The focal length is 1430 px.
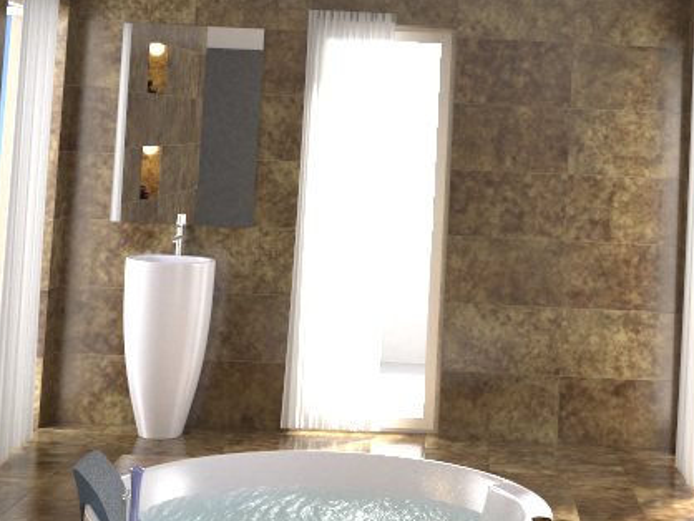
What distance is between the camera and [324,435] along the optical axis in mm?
7945

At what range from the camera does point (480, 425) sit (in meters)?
7.92

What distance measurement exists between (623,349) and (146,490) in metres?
2.84

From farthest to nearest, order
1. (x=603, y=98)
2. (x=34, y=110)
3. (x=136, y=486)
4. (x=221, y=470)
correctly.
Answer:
(x=603, y=98), (x=34, y=110), (x=221, y=470), (x=136, y=486)

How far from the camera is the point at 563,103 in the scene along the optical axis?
25.3ft

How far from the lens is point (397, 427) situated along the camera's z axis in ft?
26.4

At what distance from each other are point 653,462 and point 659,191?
54.9 inches

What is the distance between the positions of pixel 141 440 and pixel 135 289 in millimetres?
762

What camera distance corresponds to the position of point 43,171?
7.40 meters

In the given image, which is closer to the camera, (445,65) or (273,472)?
(273,472)

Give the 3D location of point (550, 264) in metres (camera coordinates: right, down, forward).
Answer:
(1.10, 0.02, 7.81)

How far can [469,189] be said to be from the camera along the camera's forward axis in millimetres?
7811

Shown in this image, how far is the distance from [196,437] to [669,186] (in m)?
2.81

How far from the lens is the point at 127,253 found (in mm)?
7992

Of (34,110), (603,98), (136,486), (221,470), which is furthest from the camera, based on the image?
(603,98)

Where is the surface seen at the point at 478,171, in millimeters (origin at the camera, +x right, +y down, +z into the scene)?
(714, -478, 7797)

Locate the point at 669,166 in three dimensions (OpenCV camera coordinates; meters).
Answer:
(1.75, -0.50, 7.71)

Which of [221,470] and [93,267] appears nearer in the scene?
[221,470]

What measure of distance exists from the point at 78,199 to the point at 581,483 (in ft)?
10.0

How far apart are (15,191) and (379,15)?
2.12 meters

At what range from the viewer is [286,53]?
7.83 metres

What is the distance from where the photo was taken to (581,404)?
7.86m

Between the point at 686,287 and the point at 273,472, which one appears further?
the point at 686,287
